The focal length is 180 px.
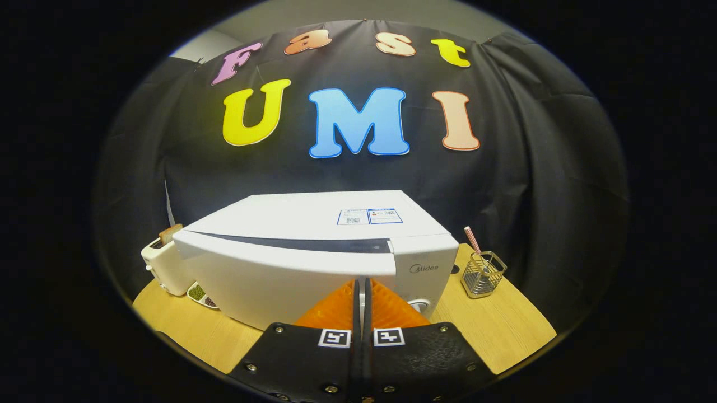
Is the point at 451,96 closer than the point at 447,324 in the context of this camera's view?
No

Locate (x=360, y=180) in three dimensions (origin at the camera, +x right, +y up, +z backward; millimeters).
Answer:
(-9, 112, -621)

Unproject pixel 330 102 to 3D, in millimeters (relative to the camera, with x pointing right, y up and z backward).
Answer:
(-117, 434, -539)

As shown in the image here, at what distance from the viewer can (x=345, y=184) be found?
0.624 metres

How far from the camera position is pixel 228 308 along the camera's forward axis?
20.6cm

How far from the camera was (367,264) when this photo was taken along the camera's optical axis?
149 mm

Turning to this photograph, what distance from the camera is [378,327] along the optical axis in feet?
0.262

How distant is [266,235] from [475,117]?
819 mm

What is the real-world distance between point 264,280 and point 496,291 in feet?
1.712

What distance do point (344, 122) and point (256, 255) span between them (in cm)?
56.9

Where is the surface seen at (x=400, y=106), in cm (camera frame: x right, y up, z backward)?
(13.5, 42.0, -55.1)

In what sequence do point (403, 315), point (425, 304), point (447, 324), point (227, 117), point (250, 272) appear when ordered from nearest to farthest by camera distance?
point (447, 324), point (403, 315), point (250, 272), point (425, 304), point (227, 117)

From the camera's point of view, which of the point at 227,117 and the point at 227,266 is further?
the point at 227,117

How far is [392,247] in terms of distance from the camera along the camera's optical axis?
174 mm

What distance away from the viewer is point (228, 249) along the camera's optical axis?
0.154 m

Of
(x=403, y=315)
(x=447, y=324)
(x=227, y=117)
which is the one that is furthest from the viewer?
(x=227, y=117)

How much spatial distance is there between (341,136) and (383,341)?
24.81 inches

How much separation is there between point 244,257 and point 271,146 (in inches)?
22.37

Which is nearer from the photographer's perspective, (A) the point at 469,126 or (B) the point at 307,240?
(B) the point at 307,240

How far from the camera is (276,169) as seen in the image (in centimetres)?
59.6

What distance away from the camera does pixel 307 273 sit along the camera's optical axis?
14.6 cm

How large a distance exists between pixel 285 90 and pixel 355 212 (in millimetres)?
641

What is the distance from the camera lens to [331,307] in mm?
101
